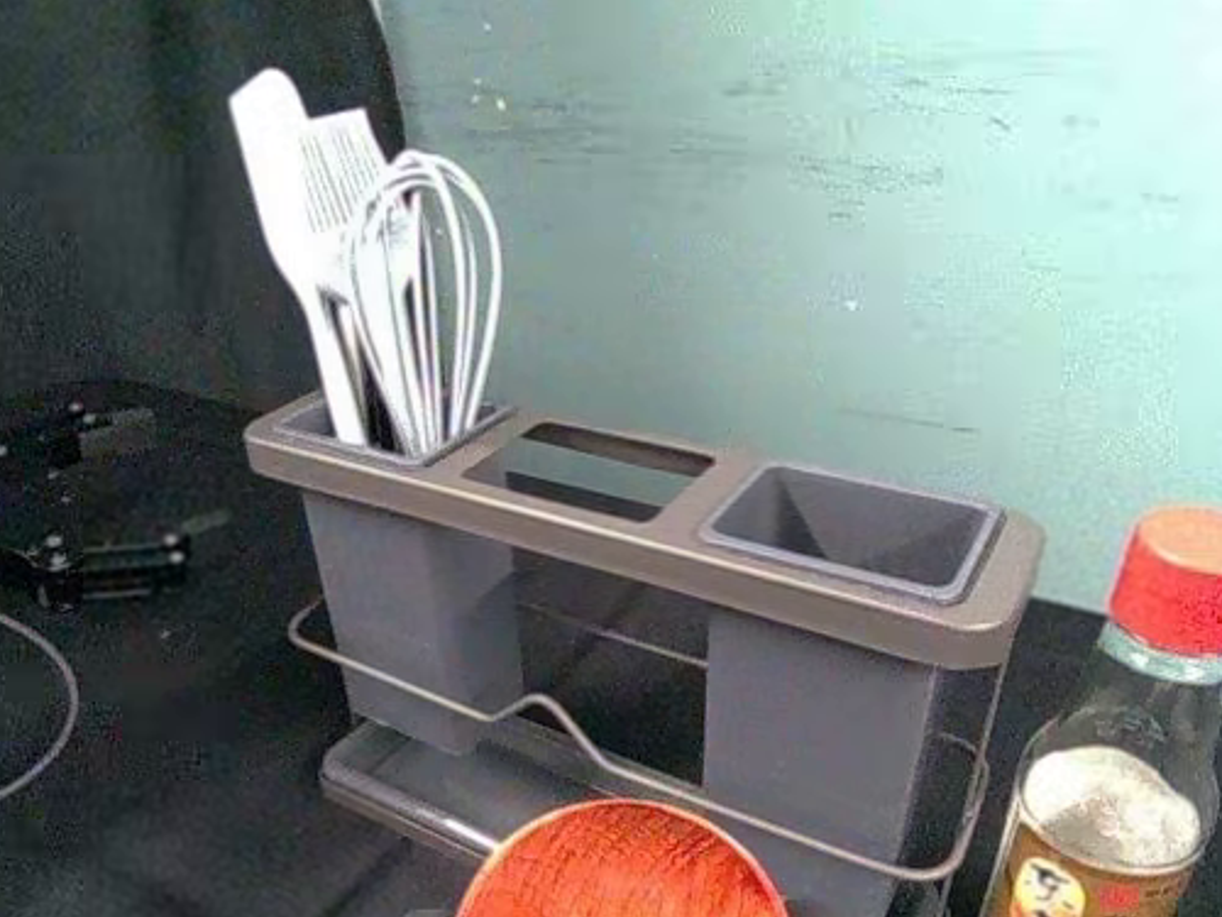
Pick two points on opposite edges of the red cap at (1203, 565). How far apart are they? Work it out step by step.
Physical size ≈ 3.4 cm
Opposite edges: (1176, 651), (1220, 511)
Apparent size = √((1220 - 1176)² + (651 - 511)²) = 147 px
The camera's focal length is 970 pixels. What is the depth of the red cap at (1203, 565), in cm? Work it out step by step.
Distance from the camera = focal length × physical size / apparent size = 970 × 3.4 / 147 = 22.4 cm
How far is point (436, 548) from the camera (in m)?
0.307
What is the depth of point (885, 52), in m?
0.651
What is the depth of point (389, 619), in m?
0.331
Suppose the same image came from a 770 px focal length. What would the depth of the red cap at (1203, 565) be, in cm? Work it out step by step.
Distance from the camera = focal length × physical size / apparent size = 770 × 3.4 / 147 = 17.8 cm
